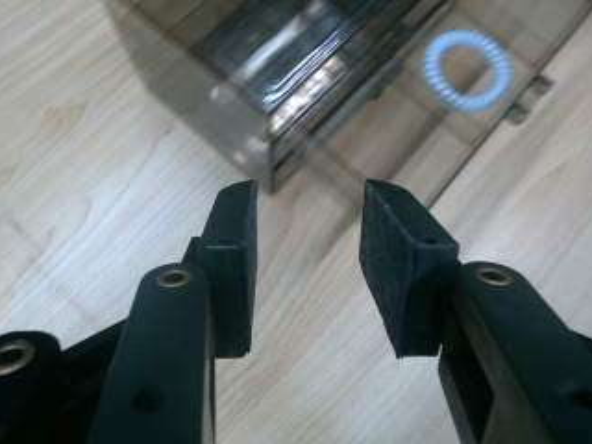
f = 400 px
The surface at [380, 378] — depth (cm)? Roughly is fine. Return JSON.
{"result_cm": 25}
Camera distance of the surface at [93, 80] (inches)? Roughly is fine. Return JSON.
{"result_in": 12}
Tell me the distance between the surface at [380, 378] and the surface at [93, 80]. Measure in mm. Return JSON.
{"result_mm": 302}
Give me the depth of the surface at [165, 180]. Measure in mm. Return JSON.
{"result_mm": 285}
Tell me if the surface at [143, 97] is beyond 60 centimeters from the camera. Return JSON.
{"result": false}
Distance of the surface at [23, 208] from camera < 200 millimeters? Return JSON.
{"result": false}
